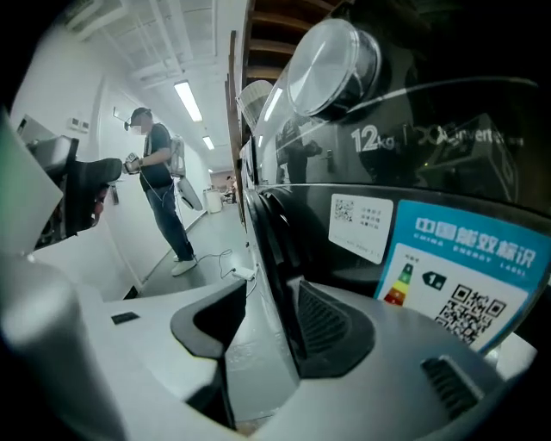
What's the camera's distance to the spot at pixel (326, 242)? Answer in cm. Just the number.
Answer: 9.6
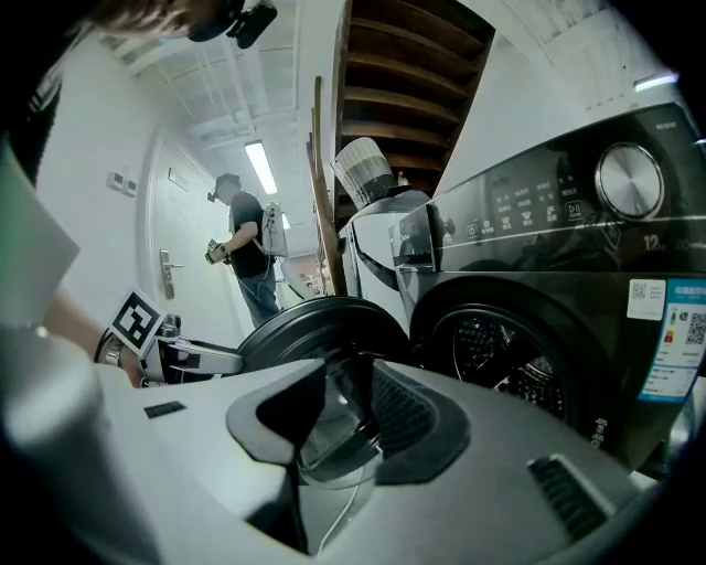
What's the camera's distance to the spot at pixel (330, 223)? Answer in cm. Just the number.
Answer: 179.3
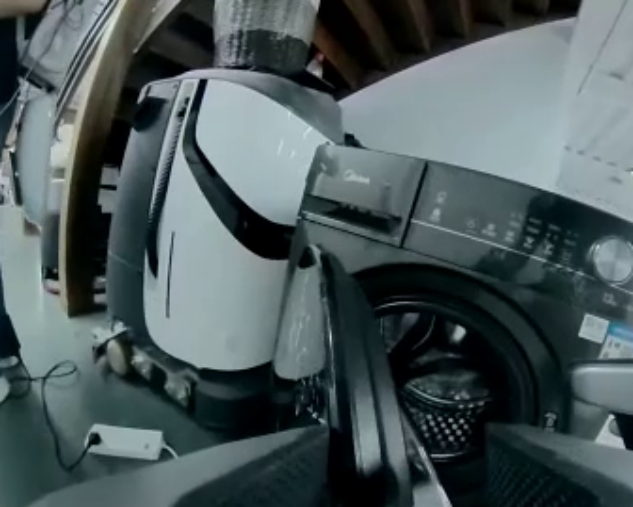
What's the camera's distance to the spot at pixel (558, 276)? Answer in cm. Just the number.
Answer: 27.6
